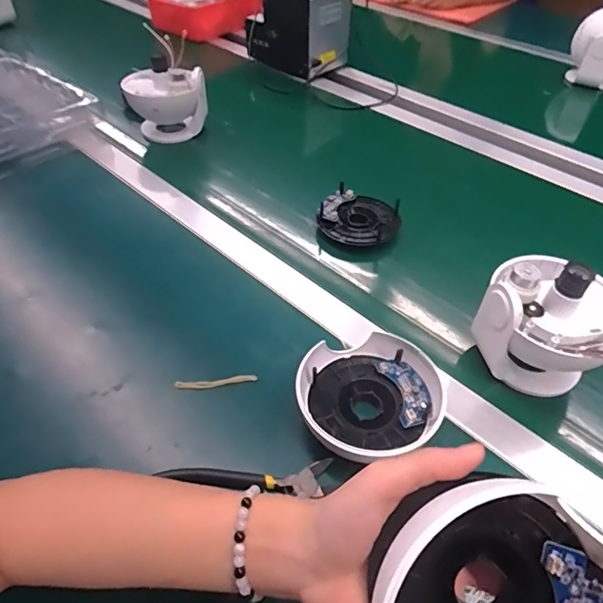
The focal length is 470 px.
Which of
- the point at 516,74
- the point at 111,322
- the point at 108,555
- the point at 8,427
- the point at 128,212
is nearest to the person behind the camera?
the point at 108,555

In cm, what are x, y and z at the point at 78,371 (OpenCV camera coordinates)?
(-20.2, 6.3, 43.6)

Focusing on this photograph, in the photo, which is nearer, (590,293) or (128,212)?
(590,293)

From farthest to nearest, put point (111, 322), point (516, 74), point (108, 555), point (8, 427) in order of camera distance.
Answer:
1. point (516, 74)
2. point (111, 322)
3. point (8, 427)
4. point (108, 555)

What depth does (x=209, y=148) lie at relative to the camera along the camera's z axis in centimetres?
81.0

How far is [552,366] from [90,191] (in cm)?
56.7

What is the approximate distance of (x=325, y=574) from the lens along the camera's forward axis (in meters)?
0.23

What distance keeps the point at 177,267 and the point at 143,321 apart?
3.11 inches

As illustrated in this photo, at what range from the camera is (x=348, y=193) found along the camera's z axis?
2.008 feet

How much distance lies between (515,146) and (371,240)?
19.94 inches

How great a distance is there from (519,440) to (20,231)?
23.97 inches

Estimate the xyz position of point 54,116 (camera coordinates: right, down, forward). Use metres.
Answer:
(-0.349, -0.261, 0.676)

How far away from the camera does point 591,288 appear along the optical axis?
421 mm

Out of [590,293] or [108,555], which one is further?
[590,293]

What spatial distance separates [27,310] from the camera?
499 mm

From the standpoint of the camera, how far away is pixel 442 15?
4.417 ft

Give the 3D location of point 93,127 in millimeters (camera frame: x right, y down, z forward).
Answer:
(-313, -263, 720)

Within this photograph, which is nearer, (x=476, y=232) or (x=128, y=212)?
(x=128, y=212)

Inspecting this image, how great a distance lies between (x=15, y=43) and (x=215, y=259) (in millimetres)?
1022

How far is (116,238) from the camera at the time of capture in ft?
1.83

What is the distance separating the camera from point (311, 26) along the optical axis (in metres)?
0.89

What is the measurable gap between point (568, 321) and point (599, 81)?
0.81 m

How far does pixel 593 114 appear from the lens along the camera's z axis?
0.98 meters
